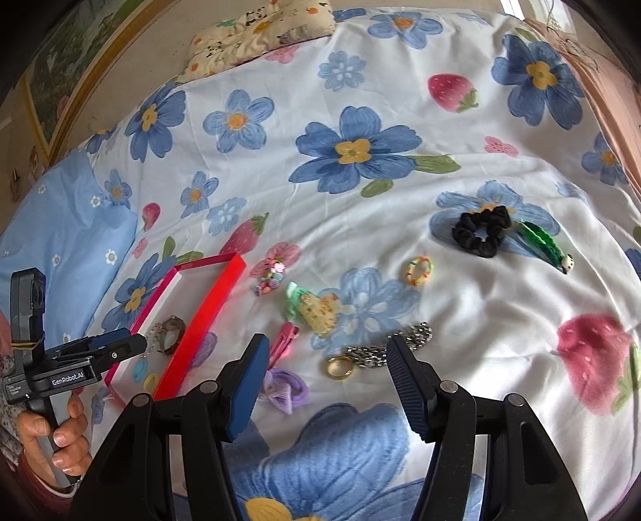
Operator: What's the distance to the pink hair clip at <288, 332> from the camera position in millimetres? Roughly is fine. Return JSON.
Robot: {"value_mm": 236}
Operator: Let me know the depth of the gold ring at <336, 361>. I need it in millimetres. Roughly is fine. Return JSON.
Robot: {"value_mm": 210}
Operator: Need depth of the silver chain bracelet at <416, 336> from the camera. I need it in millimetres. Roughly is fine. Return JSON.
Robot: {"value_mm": 196}
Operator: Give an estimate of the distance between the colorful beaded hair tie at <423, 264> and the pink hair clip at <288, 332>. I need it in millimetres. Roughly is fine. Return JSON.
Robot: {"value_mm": 152}
